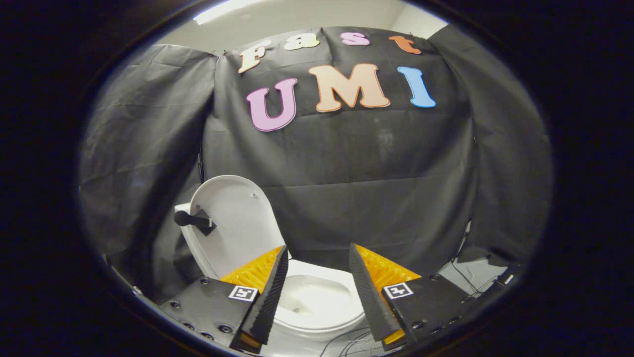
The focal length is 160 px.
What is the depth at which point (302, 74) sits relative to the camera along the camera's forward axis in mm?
617

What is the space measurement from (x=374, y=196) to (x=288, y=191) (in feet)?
1.325

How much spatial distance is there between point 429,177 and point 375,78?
59.5cm

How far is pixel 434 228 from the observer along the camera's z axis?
0.645m

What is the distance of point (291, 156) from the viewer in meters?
0.739

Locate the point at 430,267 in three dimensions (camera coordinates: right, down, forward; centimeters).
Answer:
(63.5, 54.2, 65.6)

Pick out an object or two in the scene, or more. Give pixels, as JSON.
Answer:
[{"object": "pale floor", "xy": [476, 277]}]

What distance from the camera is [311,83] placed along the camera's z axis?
62.2 cm

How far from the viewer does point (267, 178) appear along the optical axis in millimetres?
775

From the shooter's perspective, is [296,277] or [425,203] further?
[425,203]

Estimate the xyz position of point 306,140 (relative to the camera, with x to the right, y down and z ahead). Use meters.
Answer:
(-0.062, -0.233, 0.707)

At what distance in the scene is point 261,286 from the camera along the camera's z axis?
7.8 centimetres

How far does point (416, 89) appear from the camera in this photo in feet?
1.803

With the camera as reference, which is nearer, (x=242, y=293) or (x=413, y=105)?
(x=242, y=293)

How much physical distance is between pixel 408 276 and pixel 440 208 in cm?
77.2

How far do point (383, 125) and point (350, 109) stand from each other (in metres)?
0.162

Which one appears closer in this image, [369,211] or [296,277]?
[296,277]

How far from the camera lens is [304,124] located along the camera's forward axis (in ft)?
2.260
